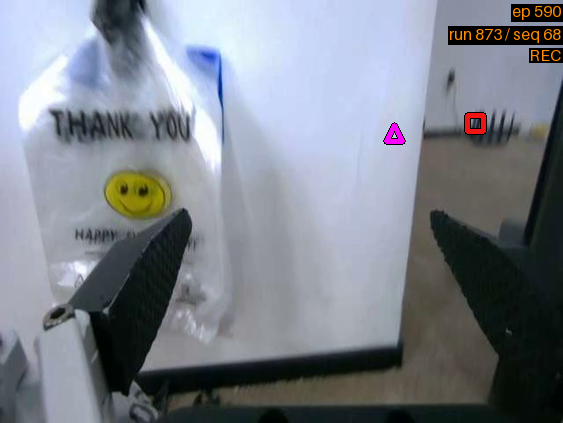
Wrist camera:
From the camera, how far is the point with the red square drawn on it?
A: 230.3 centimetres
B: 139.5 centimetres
A
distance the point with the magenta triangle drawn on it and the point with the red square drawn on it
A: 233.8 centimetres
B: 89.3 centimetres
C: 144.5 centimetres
A
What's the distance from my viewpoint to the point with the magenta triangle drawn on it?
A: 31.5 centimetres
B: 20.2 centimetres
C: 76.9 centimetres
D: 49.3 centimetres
D
